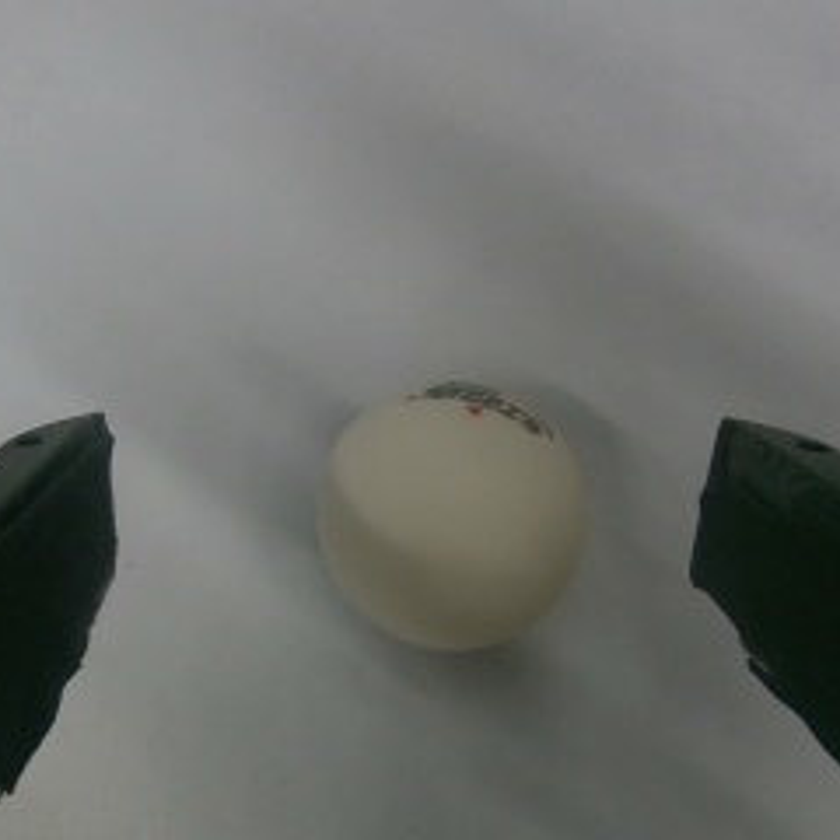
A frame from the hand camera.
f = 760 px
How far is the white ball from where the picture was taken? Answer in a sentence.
I'd say 99 mm.
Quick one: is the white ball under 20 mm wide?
no
